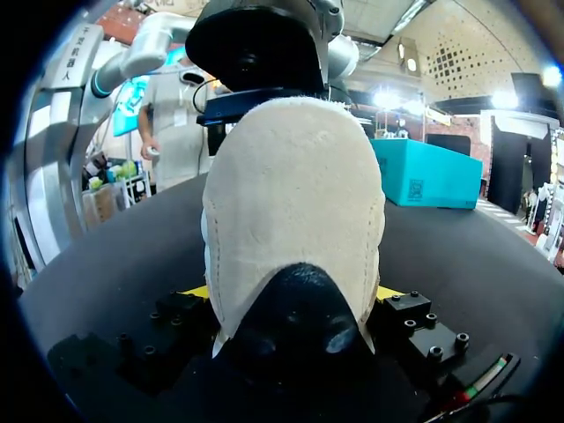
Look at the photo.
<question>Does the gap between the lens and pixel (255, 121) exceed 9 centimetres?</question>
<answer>no</answer>
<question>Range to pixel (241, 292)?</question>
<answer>Looks like 6.0 centimetres.</answer>
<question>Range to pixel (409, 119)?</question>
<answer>I'd estimate 437.1 centimetres.</answer>
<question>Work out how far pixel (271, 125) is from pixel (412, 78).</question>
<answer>About 682.5 centimetres apart.</answer>
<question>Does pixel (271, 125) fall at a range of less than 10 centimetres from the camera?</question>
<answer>yes</answer>
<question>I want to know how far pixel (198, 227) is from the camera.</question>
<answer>Depth: 24.6 centimetres.</answer>
